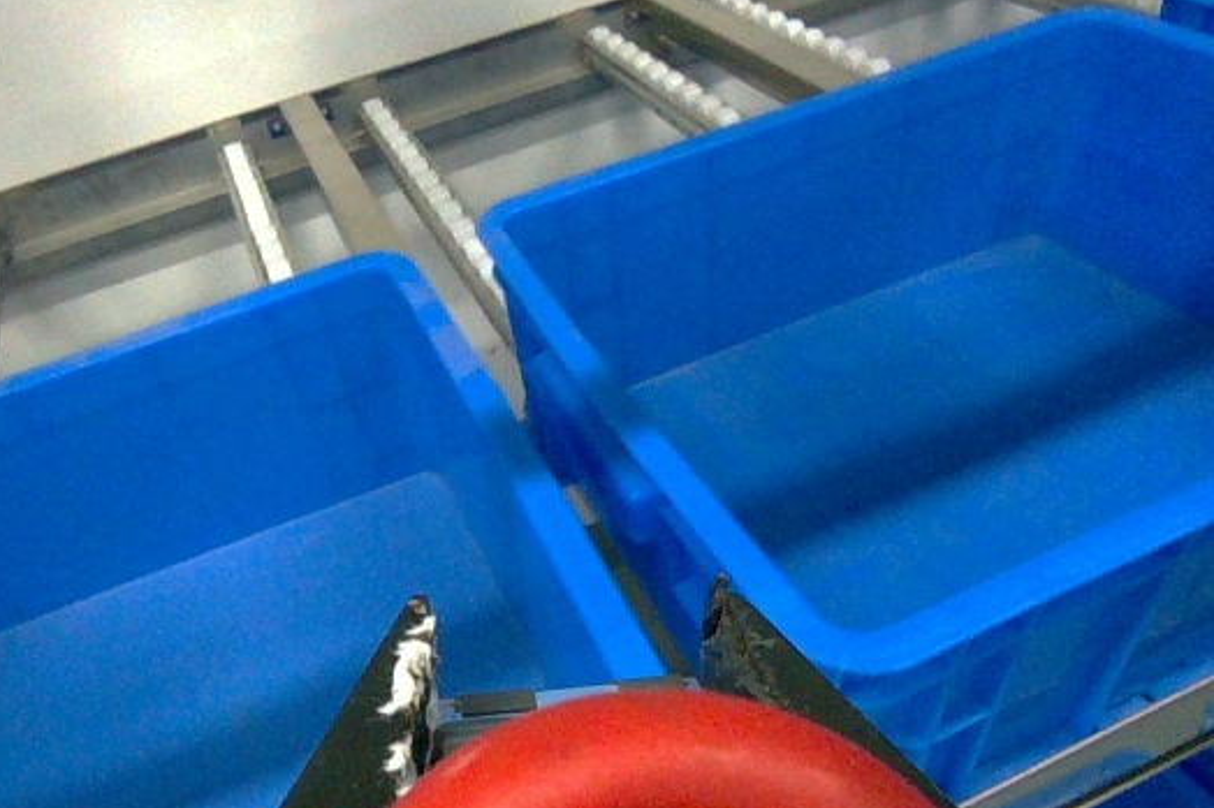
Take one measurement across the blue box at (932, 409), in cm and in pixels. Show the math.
Actual size ≈ 35.5 cm
Edge pixels: (826, 96), (1048, 752)
Size in pixels = √((1048 - 826)² + (752 - 96)²) = 693 px
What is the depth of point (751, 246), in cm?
57.4
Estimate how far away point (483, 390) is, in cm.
39.9
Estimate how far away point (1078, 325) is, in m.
0.595
